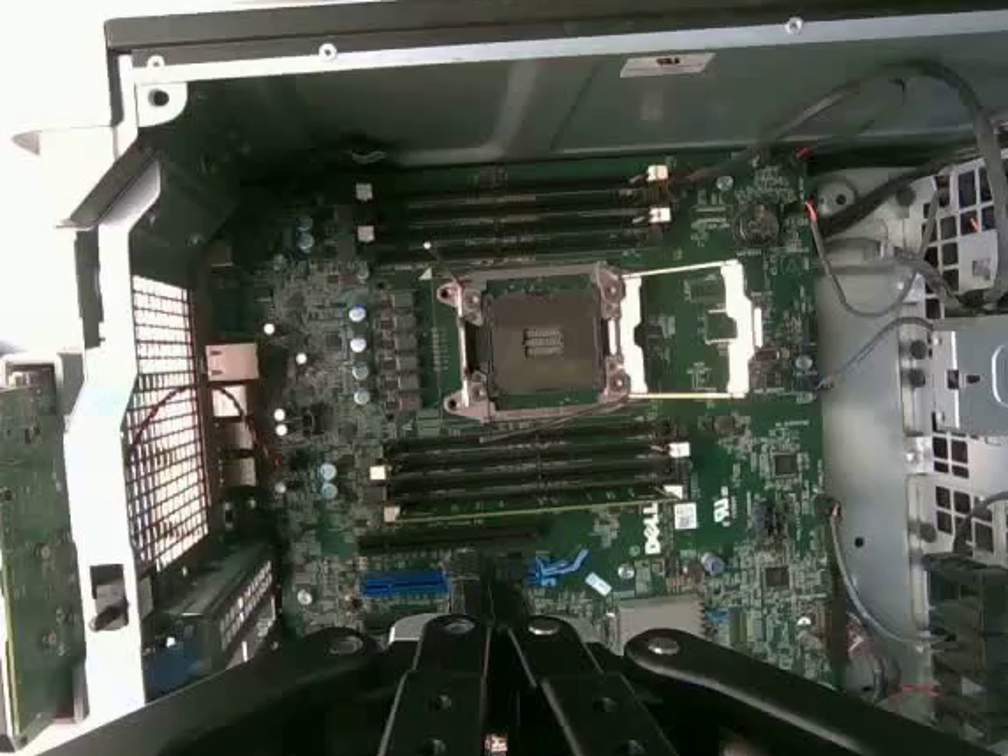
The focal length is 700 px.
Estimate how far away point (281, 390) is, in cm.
35.0
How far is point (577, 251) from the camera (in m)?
0.352
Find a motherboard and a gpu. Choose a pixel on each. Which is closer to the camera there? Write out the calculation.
Motherboard: pixel (698, 415), depth ≈ 35.7 cm
Gpu: pixel (34, 554), depth ≈ 30.6 cm
Depths: 30.6 < 35.7
Closer to the camera: gpu
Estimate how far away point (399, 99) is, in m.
0.265
